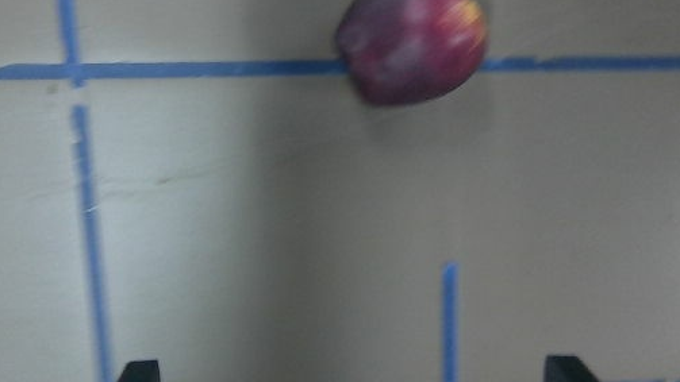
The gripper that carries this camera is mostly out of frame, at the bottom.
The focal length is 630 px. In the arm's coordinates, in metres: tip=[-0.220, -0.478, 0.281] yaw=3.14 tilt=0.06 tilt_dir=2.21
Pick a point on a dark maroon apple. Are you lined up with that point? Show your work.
Dark maroon apple: at (411, 37)
Where the gripper would land: (306, 164)
Offset right in the image ≈ 0.063 m
Offset up in the image ≈ 0.087 m
Image right, in the arm's axes = (cos(yaw), sin(yaw)) = (cos(3.14), sin(3.14)) = (-1.000, 0.002)
Image up, in the arm's axes = (-sin(yaw), cos(yaw)) = (-0.002, -1.000)
Move = offset right × image right + offset up × image up = 0.063 × (-1.000, 0.002) + 0.087 × (-0.002, -1.000) = (-0.063, -0.087) m
New position = tip + move = (-0.220, -0.478) + (-0.063, -0.087) = (-0.283, -0.565) m
Length of the move = √((-0.063)² + (-0.087)²) = 0.107 m
Lined up (within 0.02 m)? 0.107 ≥ 0.02, so no
